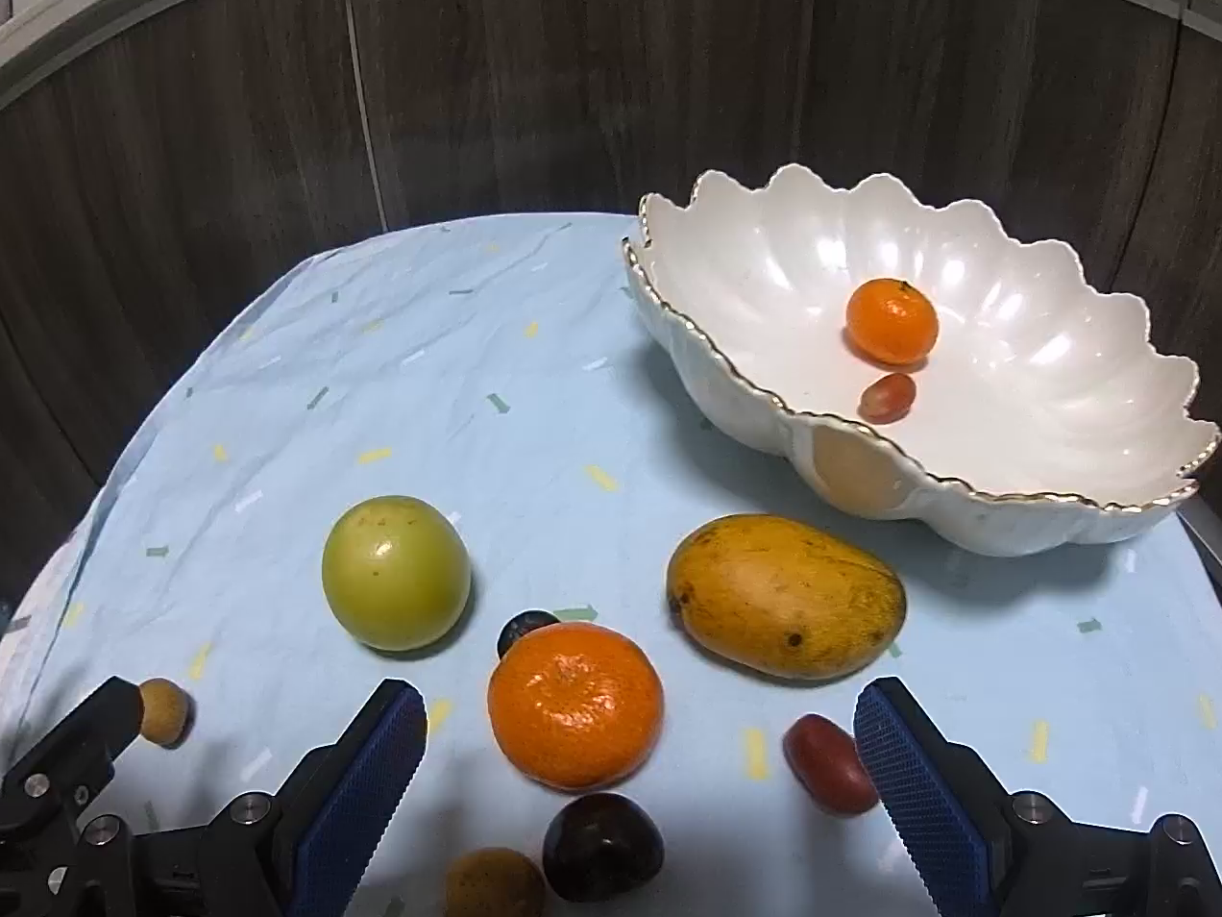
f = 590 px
**Question:** If the image were flipped only top to bottom, which side of the green apple would the mango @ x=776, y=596 be on, left or right?
**Answer:** Right.

**Question:** After the green apple and the mango trade places, the green apple ends up on which side of where it started in the image, right or left?
**Answer:** Right.

